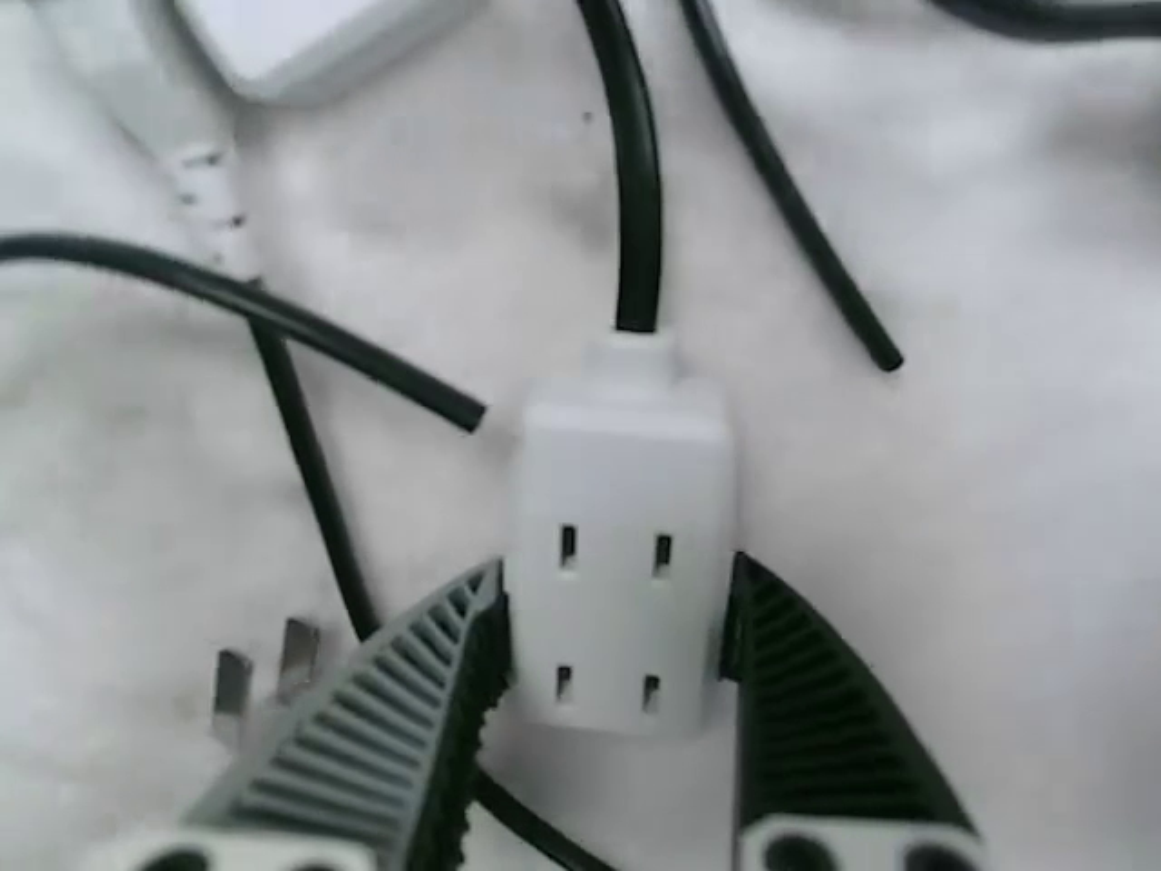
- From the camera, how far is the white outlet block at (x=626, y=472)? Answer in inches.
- Approx. 4.0 in.
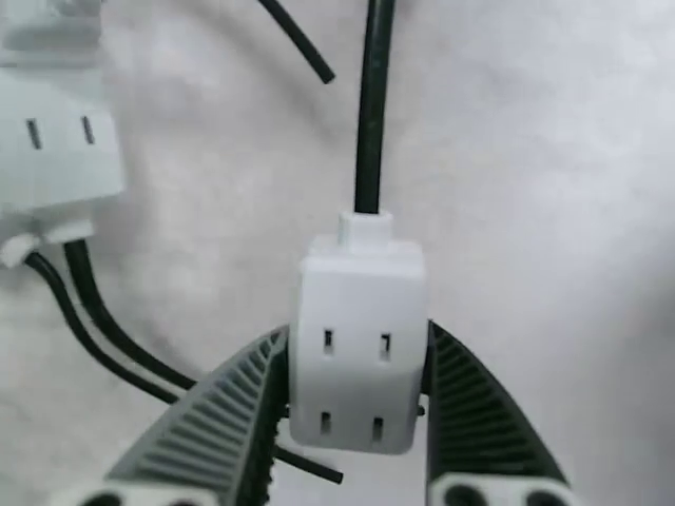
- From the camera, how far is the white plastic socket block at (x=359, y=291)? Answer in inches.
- Approx. 4.3 in.
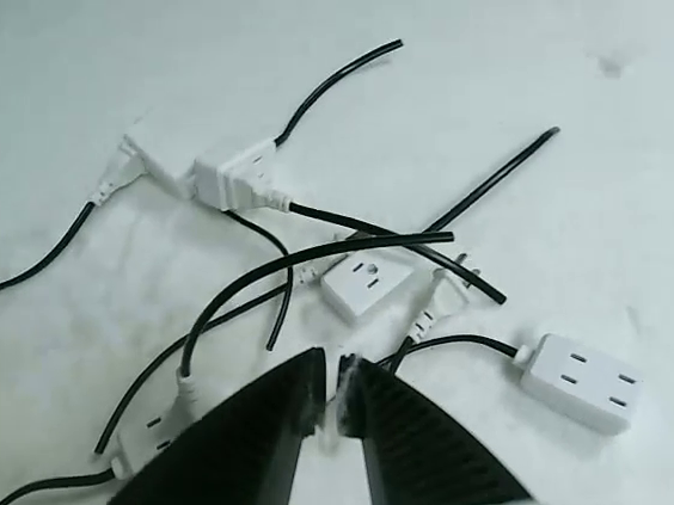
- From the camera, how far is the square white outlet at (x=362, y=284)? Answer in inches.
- Approx. 10.4 in.
